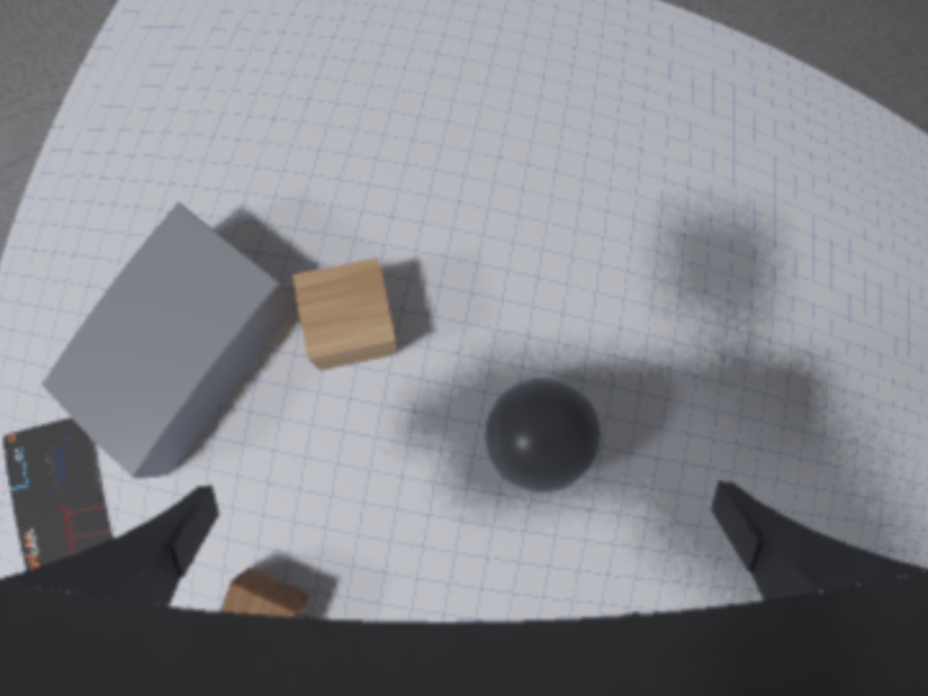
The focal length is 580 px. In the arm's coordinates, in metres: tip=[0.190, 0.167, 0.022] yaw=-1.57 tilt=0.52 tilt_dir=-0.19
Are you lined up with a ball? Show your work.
Ball: at (543, 435)
Going straight down, the gripper lands at: (433, 476)
Offset right in the image ≈ 0.034 m
Offset up in the image ≈ 0.015 m
Image right, in the arm's axes = (cos(yaw), sin(yaw)) = (cos(-1.57), sin(-1.57)) = (0.001, -1.000)
Image up, in the arm's axes = (-sin(yaw), cos(yaw)) = (1.000, 0.001)
Move = offset right × image right + offset up × image up = 0.034 × (0.001, -1.000) + 0.015 × (1.000, 0.001) = (0.015, -0.034) m
Target = tip + move = (0.190, 0.167) + (0.015, -0.034) = (0.205, 0.133) m
Length of the move = √(0.015² + (-0.034)²) = 0.037 m
Lined up (within 0.02 m)? 0.037 ≥ 0.02, so no
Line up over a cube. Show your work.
Cube: at (345, 314)
Going straight down, the gripper lands at: (433, 476)
Offset right in the image ≈ -0.033 m
Offset up in the image ≈ 0.057 m
Image right, in the arm's axes = (cos(yaw), sin(yaw)) = (cos(-1.57), sin(-1.57)) = (0.001, -1.000)
Image up, in the arm's axes = (-sin(yaw), cos(yaw)) = (1.000, 0.001)
Move = offset right × image right + offset up × image up = -0.033 × (0.001, -1.000) + 0.057 × (1.000, 0.001) = (0.057, 0.033) m
Target = tip + move = (0.190, 0.167) + (0.057, 0.033) = (0.247, 0.200) m
Length of the move = √(0.057² + 0.033²) = 0.066 m
Already lined up (within 0.02 m)? 0.066 ≥ 0.02, so no
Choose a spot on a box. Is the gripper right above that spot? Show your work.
Box: at (168, 345)
Going straight down, the gripper lands at: (433, 476)
Offset right in the image ≈ -0.097 m
Offset up in the image ≈ 0.046 m
Image right, in the arm's axes = (cos(yaw), sin(yaw)) = (cos(-1.57), sin(-1.57)) = (0.001, -1.000)
Image up, in the arm's axes = (-sin(yaw), cos(yaw)) = (1.000, 0.001)
Move = offset right × image right + offset up × image up = -0.097 × (0.001, -1.000) + 0.046 × (1.000, 0.001) = (0.046, 0.097) m
Target = tip + move = (0.190, 0.167) + (0.046, 0.097) = (0.236, 0.264) m
Length of the move = √(0.046² + 0.097²) = 0.107 m
Lined up (within 0.02 m)? 0.107 ≥ 0.02, so no
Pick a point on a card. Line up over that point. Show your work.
Card: at (55, 491)
Going straight down, the gripper lands at: (433, 476)
Offset right in the image ≈ -0.169 m
Offset up in the image ≈ -0.010 m
Image right, in the arm's axes = (cos(yaw), sin(yaw)) = (cos(-1.57), sin(-1.57)) = (0.001, -1.000)
Image up, in the arm's axes = (-sin(yaw), cos(yaw)) = (1.000, 0.001)
Move = offset right × image right + offset up × image up = -0.169 × (0.001, -1.000) + (-0.010) × (1.000, 0.001) = (-0.010, 0.169) m
Target = tip + move = (0.190, 0.167) + (-0.010, 0.169) = (0.180, 0.336) m
Length of the move = √((-0.010)² + 0.169²) = 0.169 m
Already lined up (within 0.02 m)? 0.169 ≥ 0.02, so no
